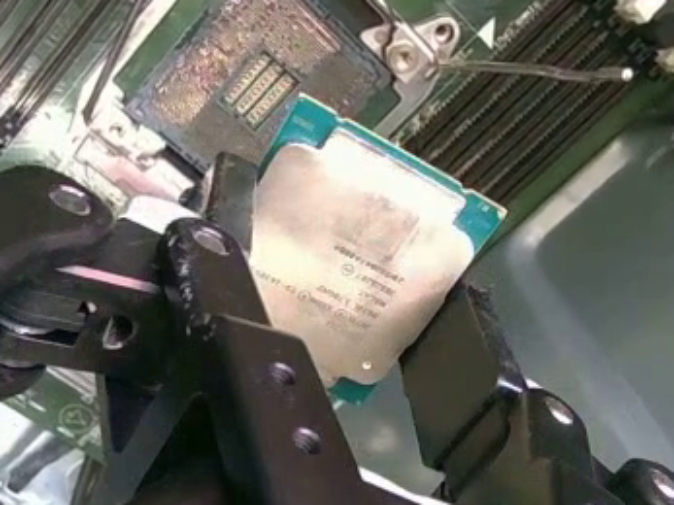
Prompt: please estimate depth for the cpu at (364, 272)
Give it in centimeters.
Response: approx. 14.5 cm

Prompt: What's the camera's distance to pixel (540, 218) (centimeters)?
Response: approx. 25.3 cm

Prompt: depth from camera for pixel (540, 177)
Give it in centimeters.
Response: approx. 24.8 cm

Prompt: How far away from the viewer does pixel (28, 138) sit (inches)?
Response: approx. 8.8 in

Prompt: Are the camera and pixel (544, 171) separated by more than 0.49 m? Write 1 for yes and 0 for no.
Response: 0

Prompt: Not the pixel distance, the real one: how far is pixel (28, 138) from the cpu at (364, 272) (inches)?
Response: approx. 5.1 in

